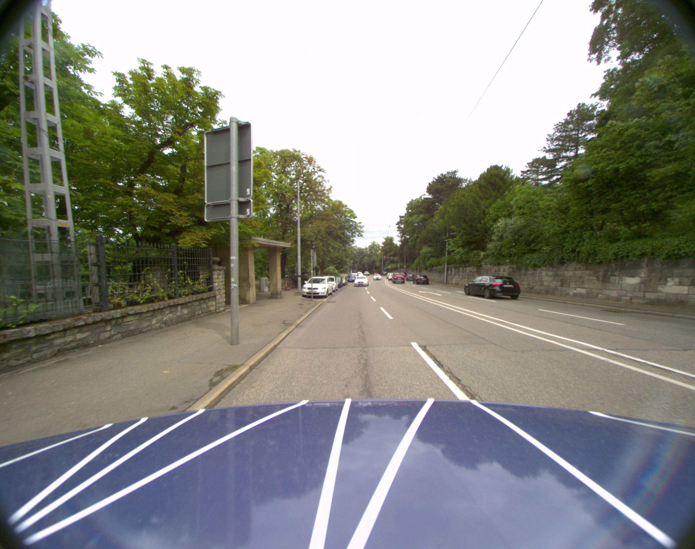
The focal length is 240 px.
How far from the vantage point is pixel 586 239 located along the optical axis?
12.5 meters

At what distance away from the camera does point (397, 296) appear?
2080cm

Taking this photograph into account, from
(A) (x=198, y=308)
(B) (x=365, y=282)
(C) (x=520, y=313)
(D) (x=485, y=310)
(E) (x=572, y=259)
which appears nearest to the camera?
(A) (x=198, y=308)

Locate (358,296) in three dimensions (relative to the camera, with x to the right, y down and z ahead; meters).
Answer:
(0.82, 1.72, 21.75)

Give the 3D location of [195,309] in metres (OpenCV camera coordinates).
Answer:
(-4.85, 1.02, 7.72)

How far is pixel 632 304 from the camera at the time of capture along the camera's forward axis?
10.6 metres

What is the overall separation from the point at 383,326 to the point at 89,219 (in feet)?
36.3

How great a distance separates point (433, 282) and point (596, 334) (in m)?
34.5

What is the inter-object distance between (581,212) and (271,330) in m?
16.0

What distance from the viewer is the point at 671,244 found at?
30.9 feet

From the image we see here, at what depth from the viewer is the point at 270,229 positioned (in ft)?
88.6

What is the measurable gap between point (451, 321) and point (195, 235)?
9.91m

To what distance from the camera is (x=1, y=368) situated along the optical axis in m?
3.41

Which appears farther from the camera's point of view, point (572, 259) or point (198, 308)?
point (572, 259)

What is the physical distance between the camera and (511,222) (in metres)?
19.9

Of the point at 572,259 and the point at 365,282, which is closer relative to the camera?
the point at 572,259

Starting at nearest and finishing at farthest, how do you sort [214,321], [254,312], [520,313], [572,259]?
[214,321] → [254,312] → [520,313] → [572,259]

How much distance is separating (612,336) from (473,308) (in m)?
6.08

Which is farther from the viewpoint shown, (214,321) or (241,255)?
(241,255)

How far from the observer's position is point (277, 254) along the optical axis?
14.6m

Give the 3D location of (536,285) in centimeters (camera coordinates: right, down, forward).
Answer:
(1237, 54, 1610)

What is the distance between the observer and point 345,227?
2812 cm

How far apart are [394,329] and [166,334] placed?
6.69m
